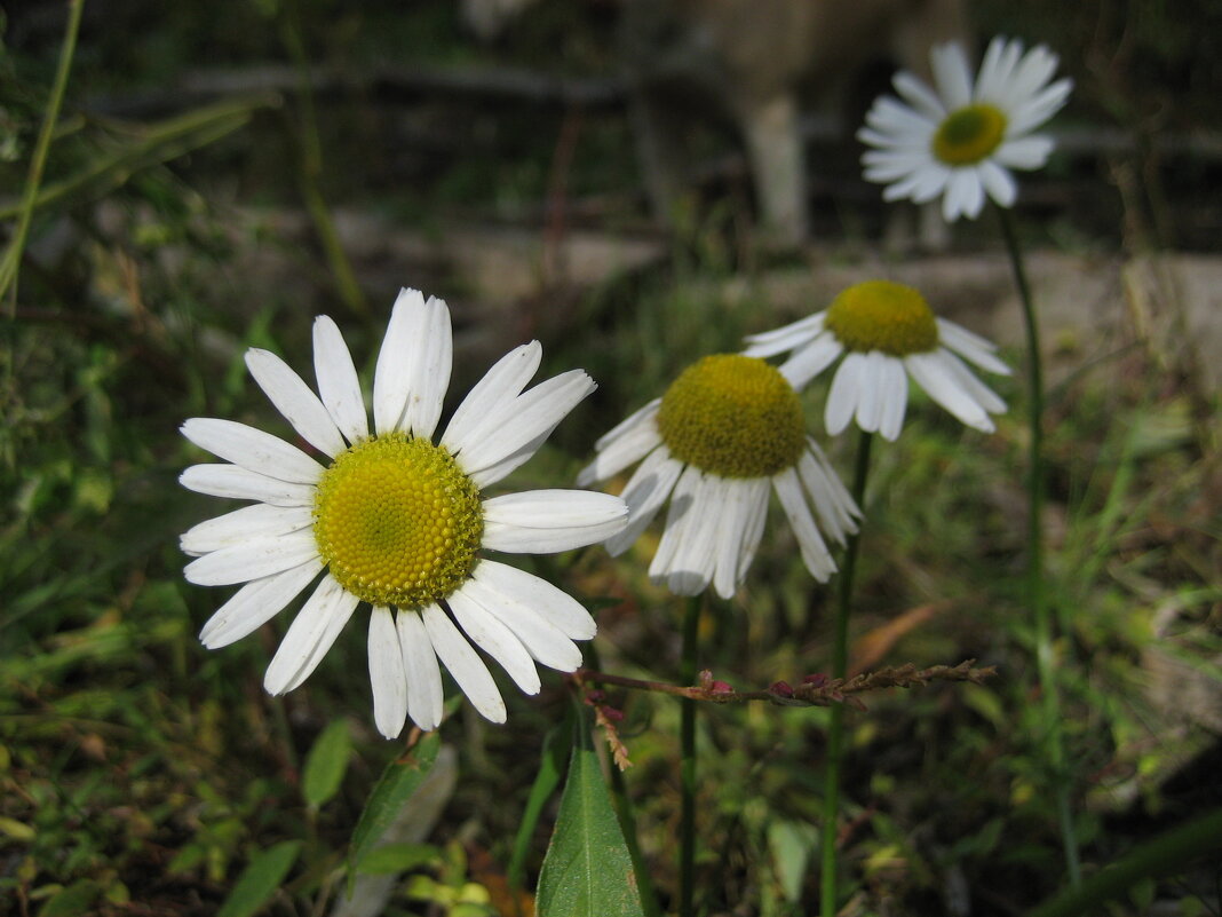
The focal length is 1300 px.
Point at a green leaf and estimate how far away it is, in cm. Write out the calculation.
Location: (538, 798)
Edge pixels: (509, 885), (562, 726)
Span in pixels = sqrt((562 - 509)^2 + (885 - 726)^2) = 168 px
True span ≈ 2.0 cm
Depth = focal length * true span / span in pixels = 1300 * 2.0 / 168 = 15.5 cm
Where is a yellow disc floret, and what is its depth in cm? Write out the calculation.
Location: (397, 521)
Edge pixels: (351, 448), (445, 597)
Span in pixels = sqrt((445 - 351)^2 + (597 - 448)^2) = 176 px
True span ≈ 1.9 cm
Depth = focal length * true span / span in pixels = 1300 * 1.9 / 176 = 14.0 cm
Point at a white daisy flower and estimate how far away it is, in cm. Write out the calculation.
Location: (397, 521)
Edge pixels: (189, 421), (592, 621)
Span in pixels = sqrt((592 - 189)^2 + (621 - 421)^2) = 450 px
True span ≈ 4.8 cm
Depth = focal length * true span / span in pixels = 1300 * 4.8 / 450 = 13.9 cm
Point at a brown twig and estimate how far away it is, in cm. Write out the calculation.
Location: (804, 688)
Edge pixels: (577, 681), (994, 674)
Span in pixels = sqrt((994 - 577)^2 + (681 - 674)^2) = 417 px
True span ≈ 4.2 cm
Depth = focal length * true span / span in pixels = 1300 * 4.2 / 417 = 13.1 cm
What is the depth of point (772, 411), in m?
0.152
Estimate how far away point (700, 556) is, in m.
0.153
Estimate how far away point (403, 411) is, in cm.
14.2
